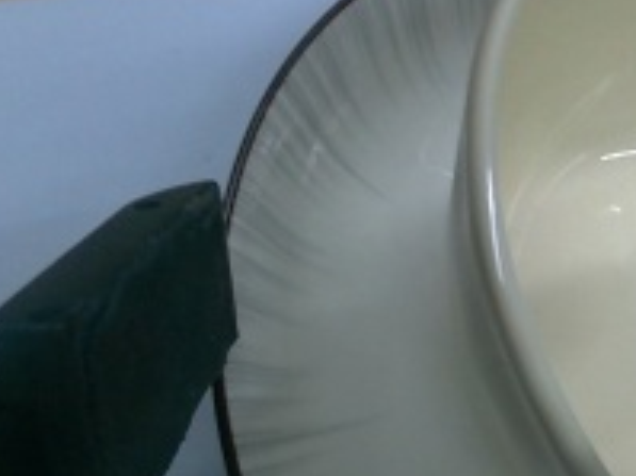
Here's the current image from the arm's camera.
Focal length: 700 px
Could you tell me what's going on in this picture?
A dark gripper finger reaches in from the left to the dark-edged rim of a pale plate, which has a cream-coloured bowl or cup on it, all against a pale bluish surface.
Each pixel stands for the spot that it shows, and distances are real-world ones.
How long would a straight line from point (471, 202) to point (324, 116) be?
approx. 60 millimeters
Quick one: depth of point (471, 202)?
approx. 76 millimeters
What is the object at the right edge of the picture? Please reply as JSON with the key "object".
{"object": "cream-coloured bowl or cup"}
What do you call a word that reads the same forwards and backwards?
A palindrome
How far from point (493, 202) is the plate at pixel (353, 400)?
approx. 61 millimeters
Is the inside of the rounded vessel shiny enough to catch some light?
Yes, bright reflections show on its inner surface.
